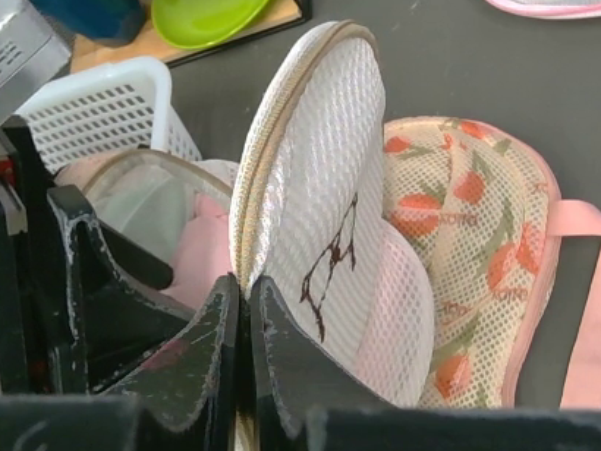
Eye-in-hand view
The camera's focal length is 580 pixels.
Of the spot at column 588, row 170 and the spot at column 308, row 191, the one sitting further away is the spot at column 588, row 170.
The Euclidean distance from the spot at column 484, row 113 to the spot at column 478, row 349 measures 0.170 metres.
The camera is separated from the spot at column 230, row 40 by 0.533 metres.
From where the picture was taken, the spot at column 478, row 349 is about 0.338 metres away.
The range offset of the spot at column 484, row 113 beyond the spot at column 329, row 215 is 0.249 metres.
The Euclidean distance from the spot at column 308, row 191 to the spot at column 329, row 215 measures 0.013 metres.
